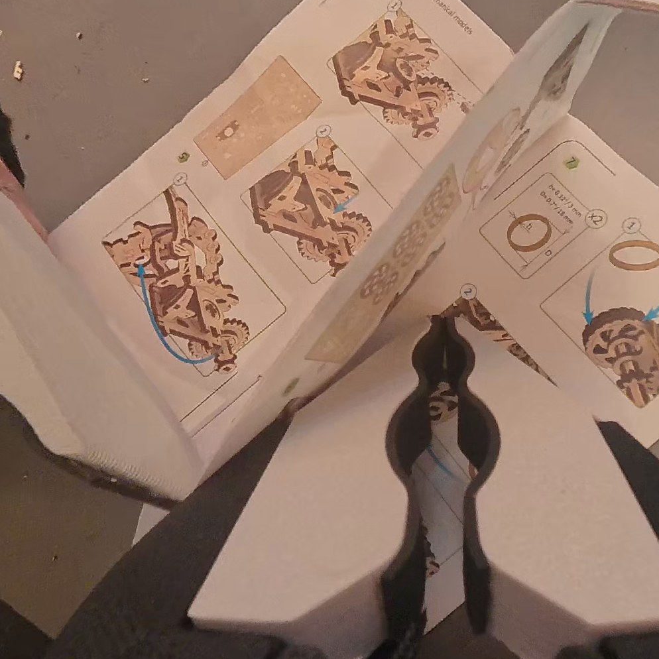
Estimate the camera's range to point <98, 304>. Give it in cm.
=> 20.9 cm.
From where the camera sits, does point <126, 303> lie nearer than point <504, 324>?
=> No.
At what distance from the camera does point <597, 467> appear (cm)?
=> 7.7 cm.
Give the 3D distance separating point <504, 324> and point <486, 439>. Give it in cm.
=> 6.2 cm.
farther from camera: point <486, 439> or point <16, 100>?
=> Point <16, 100>.
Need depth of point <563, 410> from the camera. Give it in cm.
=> 9.0 cm.
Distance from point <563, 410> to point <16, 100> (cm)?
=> 25.9 cm.
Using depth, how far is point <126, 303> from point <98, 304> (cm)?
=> 1.1 cm.
